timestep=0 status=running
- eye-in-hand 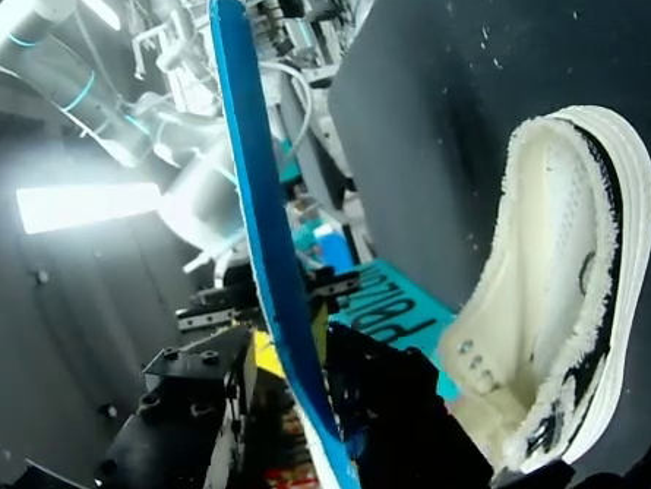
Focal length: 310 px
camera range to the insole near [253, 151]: 8 cm
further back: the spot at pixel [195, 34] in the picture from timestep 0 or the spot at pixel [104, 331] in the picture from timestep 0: the spot at pixel [104, 331] in the picture from timestep 0
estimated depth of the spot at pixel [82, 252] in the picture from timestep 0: 242 cm
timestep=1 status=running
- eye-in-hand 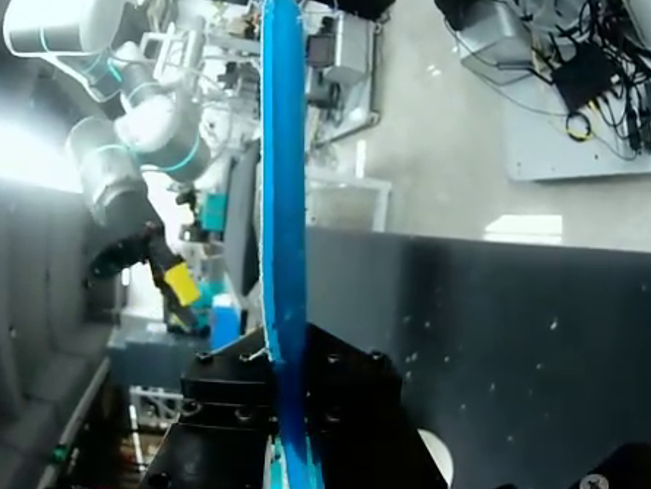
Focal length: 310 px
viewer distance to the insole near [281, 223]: 8 cm
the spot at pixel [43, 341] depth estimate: 268 cm
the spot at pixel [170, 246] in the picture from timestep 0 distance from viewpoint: 441 cm
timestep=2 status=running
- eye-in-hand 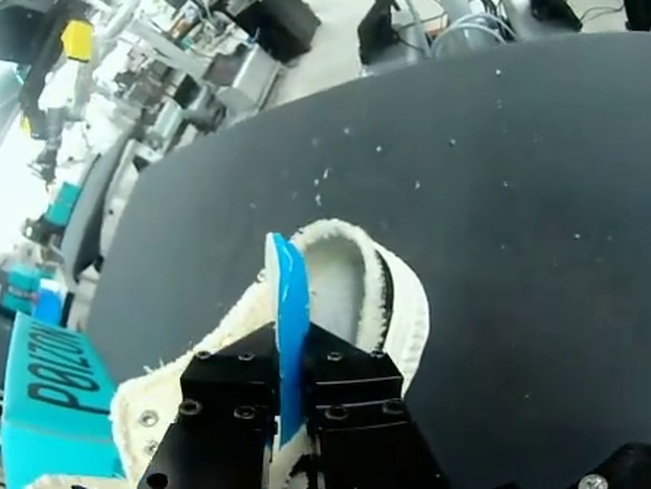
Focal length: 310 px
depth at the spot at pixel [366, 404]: 8 cm
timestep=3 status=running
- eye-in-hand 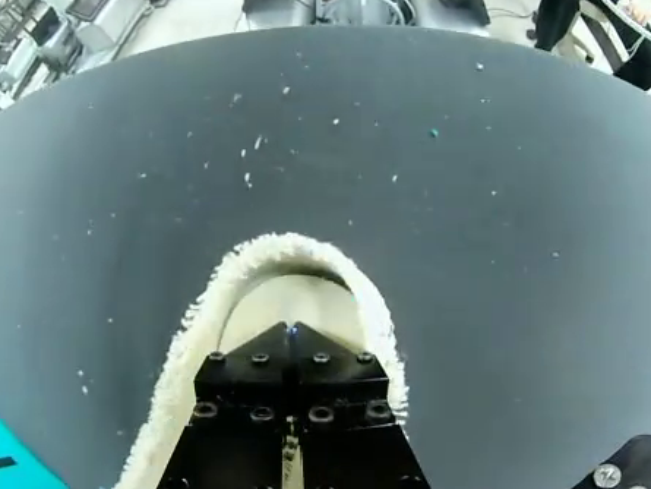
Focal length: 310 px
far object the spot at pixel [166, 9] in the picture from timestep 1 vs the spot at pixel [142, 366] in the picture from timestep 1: the spot at pixel [166, 9] in the picture from timestep 1
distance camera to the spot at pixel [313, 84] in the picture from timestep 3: 16 cm
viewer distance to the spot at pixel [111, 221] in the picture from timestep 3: 16 cm
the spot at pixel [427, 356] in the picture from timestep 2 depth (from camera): 14 cm
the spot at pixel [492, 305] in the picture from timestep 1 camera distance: 20 cm
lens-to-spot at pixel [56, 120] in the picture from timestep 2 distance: 85 cm
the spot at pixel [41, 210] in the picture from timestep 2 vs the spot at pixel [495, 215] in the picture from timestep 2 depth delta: 288 cm
